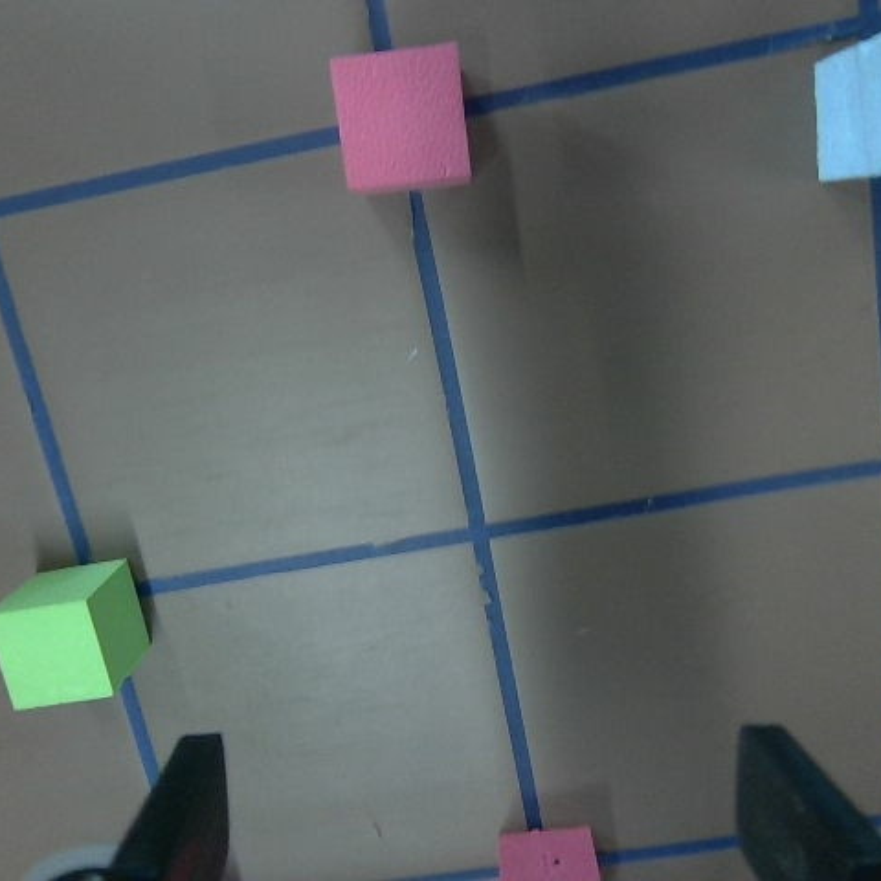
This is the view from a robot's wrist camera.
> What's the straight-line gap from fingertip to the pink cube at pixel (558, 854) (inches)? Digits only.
16.8
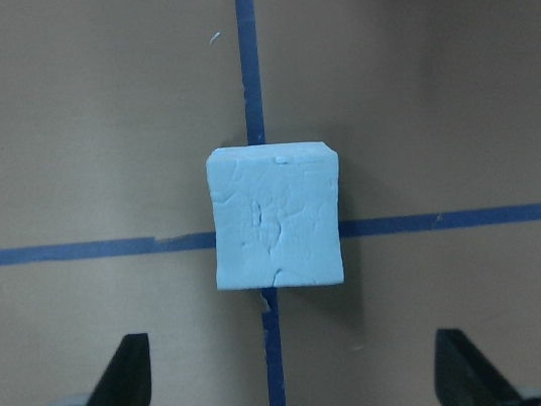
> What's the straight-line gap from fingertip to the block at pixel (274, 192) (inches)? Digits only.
2.7
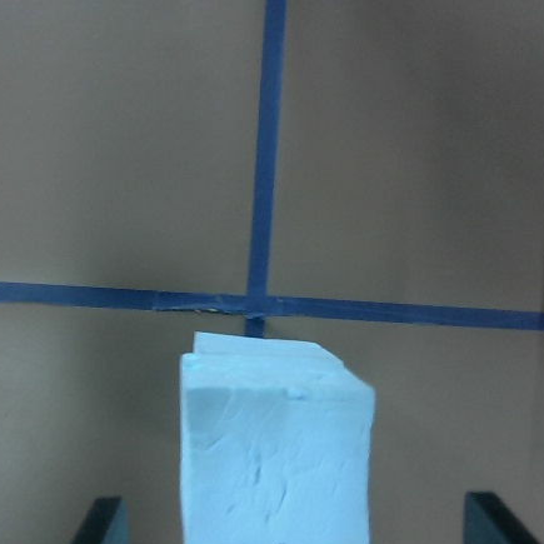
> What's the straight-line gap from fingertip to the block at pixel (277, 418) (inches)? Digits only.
1.0
